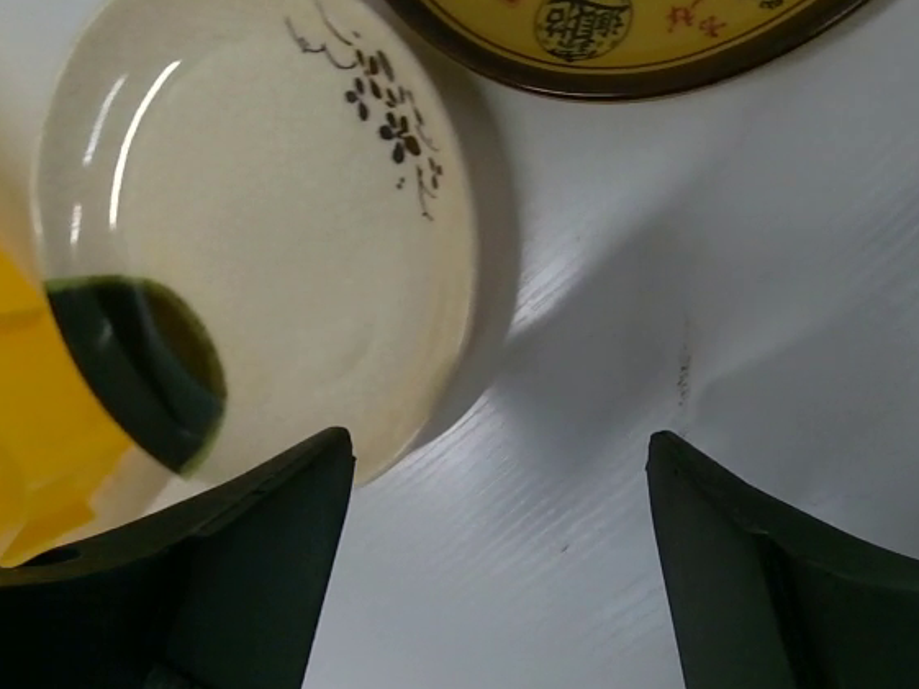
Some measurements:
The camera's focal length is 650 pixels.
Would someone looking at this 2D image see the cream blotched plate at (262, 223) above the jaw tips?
yes
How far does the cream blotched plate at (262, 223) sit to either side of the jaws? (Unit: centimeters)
7.3 cm left
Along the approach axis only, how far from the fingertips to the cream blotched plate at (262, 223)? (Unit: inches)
3.0 in
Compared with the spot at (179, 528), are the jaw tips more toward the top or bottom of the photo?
top
